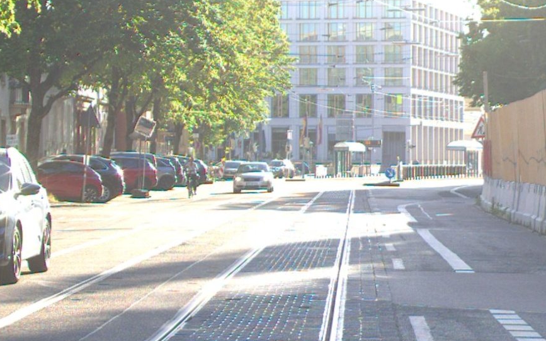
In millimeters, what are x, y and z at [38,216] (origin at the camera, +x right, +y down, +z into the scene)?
(-2837, 559, 26284)

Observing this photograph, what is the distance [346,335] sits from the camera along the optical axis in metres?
18.0

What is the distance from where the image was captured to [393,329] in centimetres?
1941

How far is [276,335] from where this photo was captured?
18.5 metres

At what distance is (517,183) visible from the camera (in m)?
62.2

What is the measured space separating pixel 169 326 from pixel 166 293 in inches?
173

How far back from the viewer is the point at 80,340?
17.8 metres

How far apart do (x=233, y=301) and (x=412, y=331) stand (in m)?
4.25

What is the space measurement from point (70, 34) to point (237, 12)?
10.4 m

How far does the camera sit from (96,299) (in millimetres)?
22661

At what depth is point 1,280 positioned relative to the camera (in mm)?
26414

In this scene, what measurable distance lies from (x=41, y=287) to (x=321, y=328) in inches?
262

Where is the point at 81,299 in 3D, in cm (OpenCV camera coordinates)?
(-199, 134, 2260)

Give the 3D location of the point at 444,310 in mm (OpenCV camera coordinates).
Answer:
(1749, 1425, 22022)

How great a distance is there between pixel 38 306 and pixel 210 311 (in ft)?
5.75

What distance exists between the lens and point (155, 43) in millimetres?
73321

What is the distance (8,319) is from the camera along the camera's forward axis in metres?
20.0
